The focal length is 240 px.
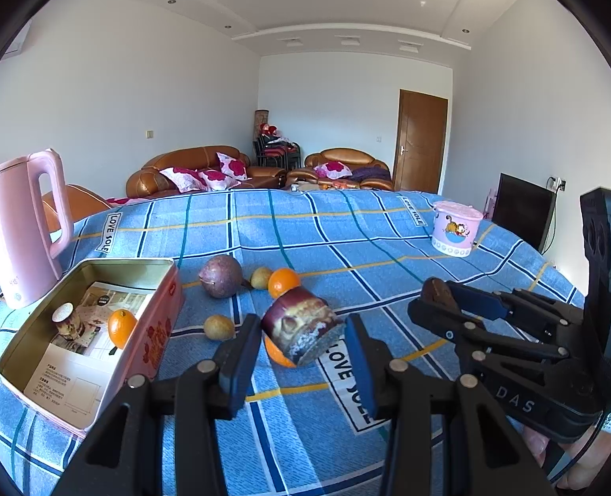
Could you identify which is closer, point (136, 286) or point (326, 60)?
point (136, 286)

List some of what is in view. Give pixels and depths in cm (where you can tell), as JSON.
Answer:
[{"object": "pink kettle", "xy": [24, 229]}, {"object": "dark purple cut fruit", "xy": [301, 330], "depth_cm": 10.3}, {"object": "open pink tin", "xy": [167, 324], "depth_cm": 19.0}, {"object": "small jar", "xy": [68, 320]}, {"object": "pink cartoon tub", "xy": [454, 229], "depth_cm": 37.2}, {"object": "table", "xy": [349, 233], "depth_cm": 42.9}]

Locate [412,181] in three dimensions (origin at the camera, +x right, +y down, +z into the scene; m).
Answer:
(1.909, -1.210, 3.923)

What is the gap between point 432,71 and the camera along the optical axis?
3.01 m

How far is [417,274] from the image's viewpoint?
1.029ft

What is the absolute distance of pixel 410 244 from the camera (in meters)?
0.42

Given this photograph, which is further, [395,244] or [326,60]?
[326,60]

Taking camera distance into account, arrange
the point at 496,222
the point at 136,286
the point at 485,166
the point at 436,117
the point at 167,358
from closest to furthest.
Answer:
the point at 167,358
the point at 136,286
the point at 496,222
the point at 485,166
the point at 436,117

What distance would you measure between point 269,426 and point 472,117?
4117 millimetres

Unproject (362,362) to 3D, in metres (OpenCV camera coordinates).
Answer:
(0.022, 0.043, 0.082)

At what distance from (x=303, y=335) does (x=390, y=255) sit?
11.56 inches

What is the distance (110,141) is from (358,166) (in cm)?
338.1

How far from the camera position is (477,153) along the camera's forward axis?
8.623 feet

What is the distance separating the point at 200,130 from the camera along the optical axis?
2.85 meters

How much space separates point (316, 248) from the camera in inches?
14.75

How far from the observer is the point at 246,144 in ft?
12.93

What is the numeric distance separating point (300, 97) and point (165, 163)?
2835mm

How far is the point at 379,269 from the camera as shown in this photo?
1.072 feet
